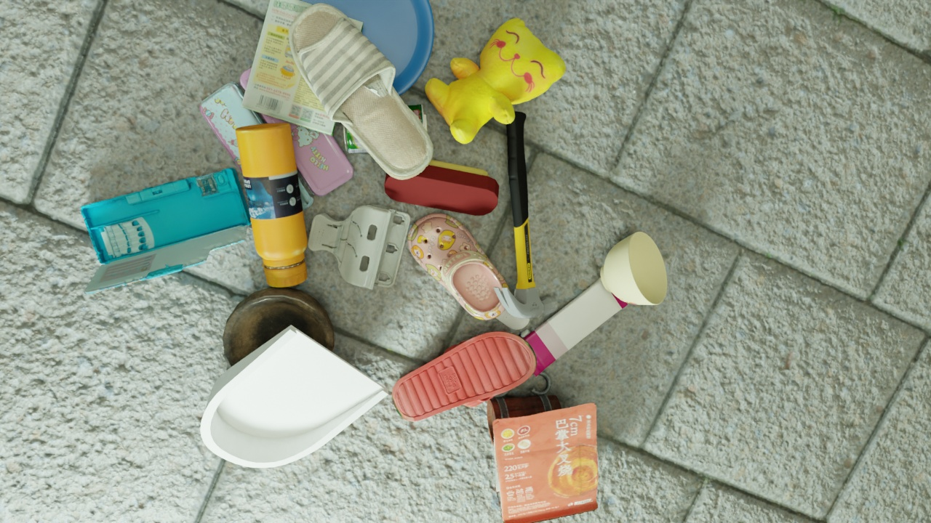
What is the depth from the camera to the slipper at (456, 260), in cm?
102.8
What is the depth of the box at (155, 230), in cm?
98.2
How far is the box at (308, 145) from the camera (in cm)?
99.8
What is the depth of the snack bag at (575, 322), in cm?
110.2
